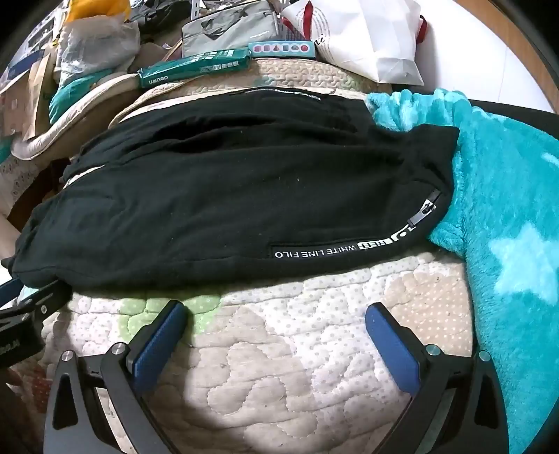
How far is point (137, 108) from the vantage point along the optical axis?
1.308ft

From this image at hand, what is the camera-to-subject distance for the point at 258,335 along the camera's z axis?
101 millimetres

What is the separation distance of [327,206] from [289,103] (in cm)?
20.3

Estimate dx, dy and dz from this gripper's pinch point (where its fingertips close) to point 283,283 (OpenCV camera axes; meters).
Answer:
(0.003, -0.012, -0.008)

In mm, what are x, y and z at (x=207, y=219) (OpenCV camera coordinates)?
(-47, -15, 142)

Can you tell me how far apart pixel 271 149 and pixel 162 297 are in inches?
6.22

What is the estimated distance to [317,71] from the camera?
0.468m

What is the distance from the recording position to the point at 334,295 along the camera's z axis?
4.65 inches

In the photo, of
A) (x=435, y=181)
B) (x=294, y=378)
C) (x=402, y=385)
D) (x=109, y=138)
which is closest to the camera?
(x=402, y=385)

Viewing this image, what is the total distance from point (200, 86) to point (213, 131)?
1.343ft

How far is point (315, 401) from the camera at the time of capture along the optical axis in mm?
79

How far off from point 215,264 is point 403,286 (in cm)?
11.9

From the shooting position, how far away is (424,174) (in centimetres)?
14.7

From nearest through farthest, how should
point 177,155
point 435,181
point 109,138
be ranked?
point 435,181
point 177,155
point 109,138

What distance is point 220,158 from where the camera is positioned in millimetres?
187

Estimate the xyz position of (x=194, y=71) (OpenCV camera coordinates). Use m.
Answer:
(-0.218, -0.451, 0.409)

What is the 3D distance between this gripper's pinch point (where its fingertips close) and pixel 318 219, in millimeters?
62

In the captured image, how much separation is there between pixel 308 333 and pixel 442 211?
0.132 m

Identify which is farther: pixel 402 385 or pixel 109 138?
pixel 109 138

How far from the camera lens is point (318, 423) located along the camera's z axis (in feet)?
0.233

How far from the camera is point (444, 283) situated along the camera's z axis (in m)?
0.118

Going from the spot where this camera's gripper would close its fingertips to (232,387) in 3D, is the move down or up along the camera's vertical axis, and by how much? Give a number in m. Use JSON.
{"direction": "down", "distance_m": 0.032}

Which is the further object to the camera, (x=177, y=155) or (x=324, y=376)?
(x=177, y=155)

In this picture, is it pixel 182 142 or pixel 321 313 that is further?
pixel 182 142

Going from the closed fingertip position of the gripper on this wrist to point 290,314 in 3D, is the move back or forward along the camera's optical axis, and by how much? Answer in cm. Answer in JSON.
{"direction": "back", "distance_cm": 1.9}

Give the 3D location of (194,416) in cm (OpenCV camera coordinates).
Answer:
(-3.7, 8.1, 6.9)

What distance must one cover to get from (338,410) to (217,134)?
0.250 m
